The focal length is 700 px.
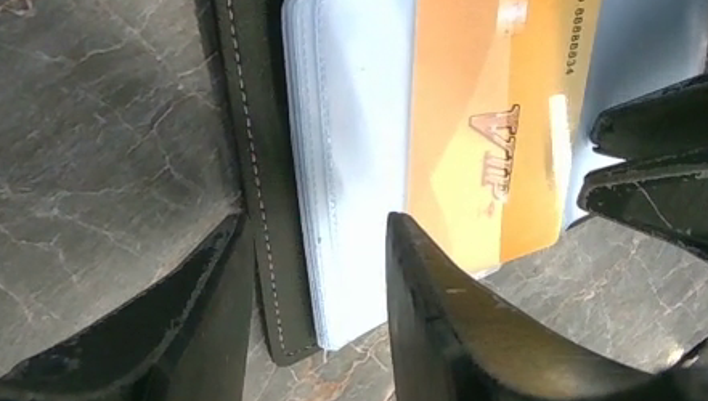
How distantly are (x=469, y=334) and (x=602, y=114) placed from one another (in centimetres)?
13.0

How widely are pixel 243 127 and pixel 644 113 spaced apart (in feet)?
0.366

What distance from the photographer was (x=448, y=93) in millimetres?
162

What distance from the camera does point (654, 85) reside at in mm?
204

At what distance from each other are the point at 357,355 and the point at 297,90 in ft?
0.306

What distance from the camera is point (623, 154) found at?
202 mm

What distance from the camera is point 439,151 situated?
6.67 inches

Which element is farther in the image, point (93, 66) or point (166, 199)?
point (166, 199)

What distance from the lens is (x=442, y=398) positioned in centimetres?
7.7

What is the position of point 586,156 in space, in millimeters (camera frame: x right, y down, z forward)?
(67, -13, 203)

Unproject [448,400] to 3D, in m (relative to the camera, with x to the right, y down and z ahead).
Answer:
(0.010, 0.020, 0.073)

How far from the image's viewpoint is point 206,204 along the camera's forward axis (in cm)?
15.4

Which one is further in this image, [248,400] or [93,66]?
[248,400]

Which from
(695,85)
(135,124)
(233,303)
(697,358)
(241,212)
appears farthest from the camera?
(697,358)

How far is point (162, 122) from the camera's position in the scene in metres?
0.139

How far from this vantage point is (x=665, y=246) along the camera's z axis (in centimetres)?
27.0

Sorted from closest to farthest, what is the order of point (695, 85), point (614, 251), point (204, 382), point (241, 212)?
point (204, 382), point (241, 212), point (695, 85), point (614, 251)

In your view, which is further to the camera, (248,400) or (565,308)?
(565,308)

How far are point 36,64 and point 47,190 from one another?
0.084 ft

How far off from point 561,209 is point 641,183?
3.5 cm

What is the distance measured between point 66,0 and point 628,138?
0.151m

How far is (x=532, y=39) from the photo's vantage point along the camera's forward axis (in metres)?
0.166

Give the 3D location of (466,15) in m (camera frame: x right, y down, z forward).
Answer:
(0.025, -0.042, 0.153)
